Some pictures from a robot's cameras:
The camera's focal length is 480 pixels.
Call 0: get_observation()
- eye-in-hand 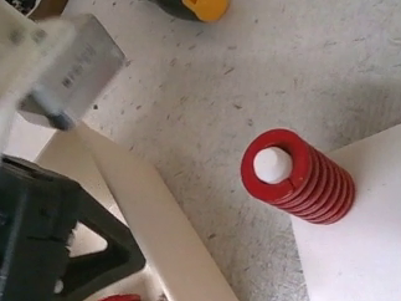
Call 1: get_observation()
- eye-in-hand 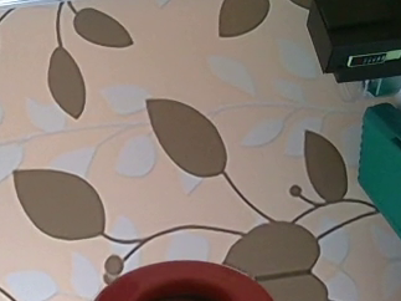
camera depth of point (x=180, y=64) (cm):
73
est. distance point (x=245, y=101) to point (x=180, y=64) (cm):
11
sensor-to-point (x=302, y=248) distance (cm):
68
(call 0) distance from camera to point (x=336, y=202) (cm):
22
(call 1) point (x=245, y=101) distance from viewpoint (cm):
72
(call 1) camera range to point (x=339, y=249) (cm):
68
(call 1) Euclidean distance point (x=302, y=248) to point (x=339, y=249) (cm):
5
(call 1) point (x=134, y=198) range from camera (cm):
68
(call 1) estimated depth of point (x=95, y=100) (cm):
71
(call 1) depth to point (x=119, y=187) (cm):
68
